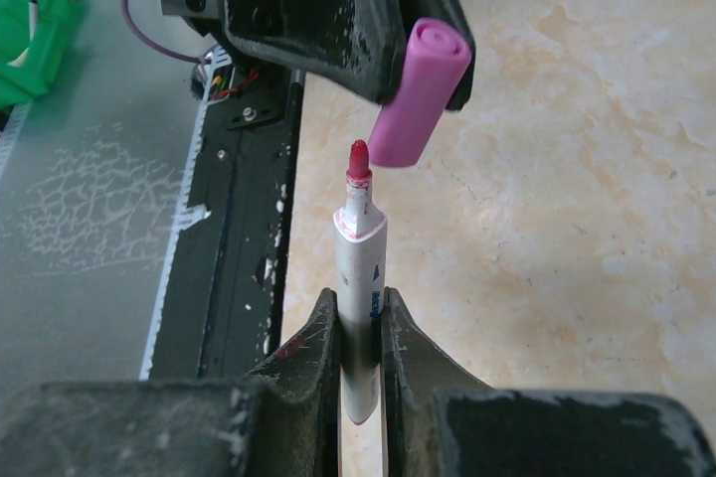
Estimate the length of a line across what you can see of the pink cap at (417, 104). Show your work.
True span ≈ 3.0 cm
Edges: (393, 166), (448, 26)
Apparent span = √((448 - 393)² + (166 - 26)²) = 150 px
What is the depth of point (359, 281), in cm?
10.2
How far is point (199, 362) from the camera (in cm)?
35.4
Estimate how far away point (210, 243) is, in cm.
39.8
